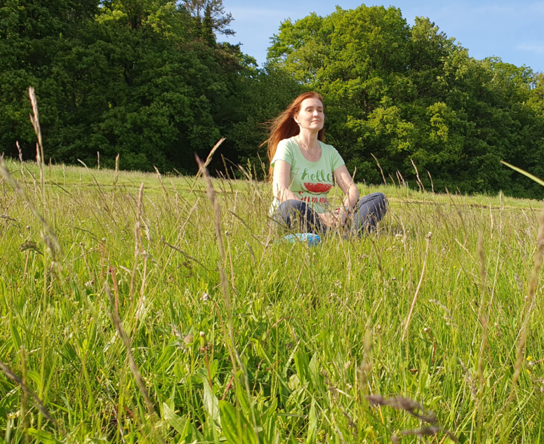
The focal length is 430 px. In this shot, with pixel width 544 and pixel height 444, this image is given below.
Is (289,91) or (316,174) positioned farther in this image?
(289,91)

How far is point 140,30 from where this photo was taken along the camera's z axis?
86.2ft

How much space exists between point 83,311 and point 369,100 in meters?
29.6

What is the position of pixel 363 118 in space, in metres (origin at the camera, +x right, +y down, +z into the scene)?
(6.23, -6.98, 28.34)

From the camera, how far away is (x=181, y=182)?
11508 mm

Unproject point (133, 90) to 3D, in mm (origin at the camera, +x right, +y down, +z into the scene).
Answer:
(-8156, -7788, 25815)

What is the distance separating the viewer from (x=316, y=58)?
29.5 meters

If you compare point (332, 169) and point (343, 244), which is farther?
point (332, 169)

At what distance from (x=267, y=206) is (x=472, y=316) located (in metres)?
1.39

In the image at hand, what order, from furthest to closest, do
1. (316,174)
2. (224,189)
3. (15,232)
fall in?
(316,174)
(15,232)
(224,189)

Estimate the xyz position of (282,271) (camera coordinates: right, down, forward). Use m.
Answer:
(0.06, 0.24, 2.14)

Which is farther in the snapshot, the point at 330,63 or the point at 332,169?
the point at 330,63

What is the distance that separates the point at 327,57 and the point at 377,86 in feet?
13.8

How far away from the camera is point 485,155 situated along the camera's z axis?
94.2 feet

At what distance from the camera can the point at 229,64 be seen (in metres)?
32.7

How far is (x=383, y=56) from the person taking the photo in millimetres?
29033

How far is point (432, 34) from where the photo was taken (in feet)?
98.5

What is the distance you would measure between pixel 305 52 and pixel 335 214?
29.0 metres

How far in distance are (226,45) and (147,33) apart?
9.38 meters

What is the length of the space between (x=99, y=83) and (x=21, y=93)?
394 cm

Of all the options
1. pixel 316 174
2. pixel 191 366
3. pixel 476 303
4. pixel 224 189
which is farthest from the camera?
pixel 316 174

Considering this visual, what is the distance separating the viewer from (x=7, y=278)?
2.10 meters

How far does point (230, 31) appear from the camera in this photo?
3539 centimetres
